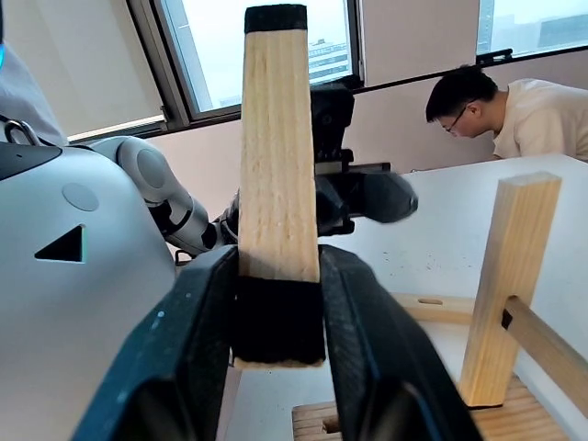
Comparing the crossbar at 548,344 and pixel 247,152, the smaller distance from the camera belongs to pixel 247,152.
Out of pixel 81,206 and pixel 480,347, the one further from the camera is pixel 480,347.
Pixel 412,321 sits 2.4 in from the camera.
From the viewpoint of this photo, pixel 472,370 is 9.9 in away.
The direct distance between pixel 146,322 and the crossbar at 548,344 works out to 9.9 in.
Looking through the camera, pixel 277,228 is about 3.9 in away.
